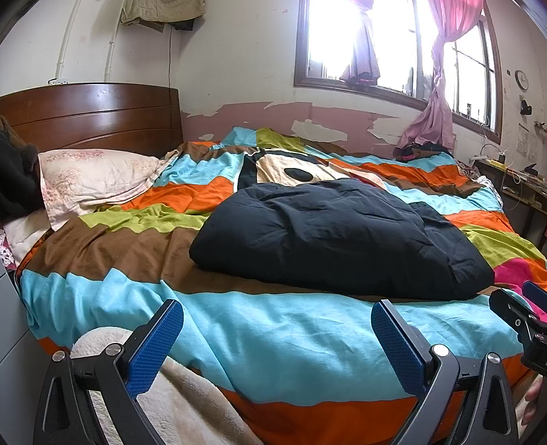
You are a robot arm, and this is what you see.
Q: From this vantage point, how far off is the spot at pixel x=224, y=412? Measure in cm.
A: about 14 cm
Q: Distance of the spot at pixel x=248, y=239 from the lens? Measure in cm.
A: about 30 cm
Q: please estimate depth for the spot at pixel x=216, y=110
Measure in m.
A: about 1.44 m
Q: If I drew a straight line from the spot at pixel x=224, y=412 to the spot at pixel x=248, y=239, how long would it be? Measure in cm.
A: about 22 cm
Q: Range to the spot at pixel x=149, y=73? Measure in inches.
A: about 41 in
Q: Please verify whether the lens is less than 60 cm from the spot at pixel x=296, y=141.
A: nope
